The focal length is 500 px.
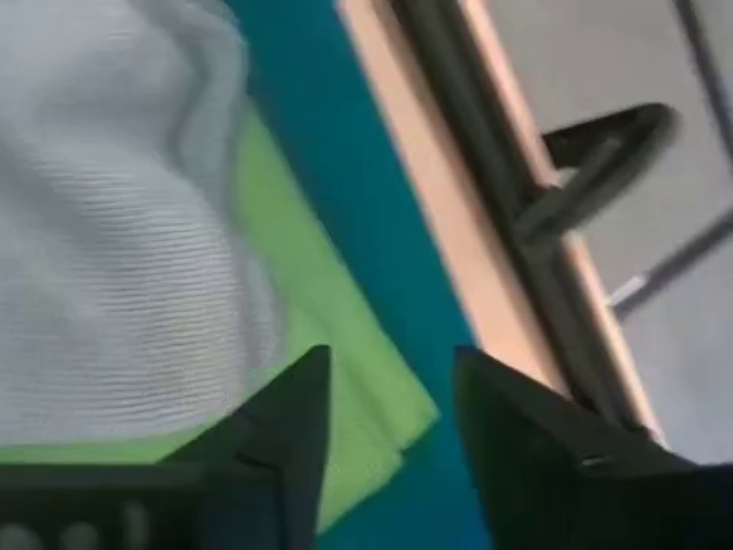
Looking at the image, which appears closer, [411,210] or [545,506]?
[545,506]

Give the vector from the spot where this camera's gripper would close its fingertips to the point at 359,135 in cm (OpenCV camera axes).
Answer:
(-0.8, -6.3, 4.9)

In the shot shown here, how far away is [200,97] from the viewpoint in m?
0.170

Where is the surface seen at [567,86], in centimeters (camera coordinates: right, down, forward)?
(51.6, -48.7, 130.0)

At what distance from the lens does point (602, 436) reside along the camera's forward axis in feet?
0.219

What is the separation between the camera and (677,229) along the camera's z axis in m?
1.475

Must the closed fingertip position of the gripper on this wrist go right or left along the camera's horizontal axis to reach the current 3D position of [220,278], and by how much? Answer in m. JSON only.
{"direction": "left", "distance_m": 0.056}

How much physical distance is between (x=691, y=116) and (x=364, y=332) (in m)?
1.647

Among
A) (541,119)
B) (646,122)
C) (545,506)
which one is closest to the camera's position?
(545,506)

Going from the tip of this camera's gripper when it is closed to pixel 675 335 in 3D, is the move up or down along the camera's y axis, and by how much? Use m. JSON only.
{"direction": "down", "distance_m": 0.159}

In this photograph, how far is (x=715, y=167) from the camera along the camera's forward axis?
151.7 centimetres

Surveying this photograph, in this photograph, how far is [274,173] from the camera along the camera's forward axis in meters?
0.191

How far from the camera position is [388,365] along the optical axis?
0.670ft

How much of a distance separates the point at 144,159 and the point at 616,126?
0.210m

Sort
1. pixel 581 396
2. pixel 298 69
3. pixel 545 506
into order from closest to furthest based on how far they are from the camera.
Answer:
1. pixel 545 506
2. pixel 298 69
3. pixel 581 396

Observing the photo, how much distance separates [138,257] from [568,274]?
188mm

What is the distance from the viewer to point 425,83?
22.2 centimetres

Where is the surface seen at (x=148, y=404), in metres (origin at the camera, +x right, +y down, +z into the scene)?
(-0.073, 0.043, 0.162)

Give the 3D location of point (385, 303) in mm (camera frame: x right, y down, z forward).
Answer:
(7, 11, 195)

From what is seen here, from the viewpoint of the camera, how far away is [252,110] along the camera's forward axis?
0.611 feet

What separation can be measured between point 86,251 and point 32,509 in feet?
0.448

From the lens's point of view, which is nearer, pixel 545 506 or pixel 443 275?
pixel 545 506

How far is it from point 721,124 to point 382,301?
174.6 centimetres

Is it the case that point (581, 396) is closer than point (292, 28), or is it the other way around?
point (292, 28)

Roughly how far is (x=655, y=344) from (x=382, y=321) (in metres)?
1.521

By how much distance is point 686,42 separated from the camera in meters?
1.446

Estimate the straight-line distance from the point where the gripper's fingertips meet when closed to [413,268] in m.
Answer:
0.067
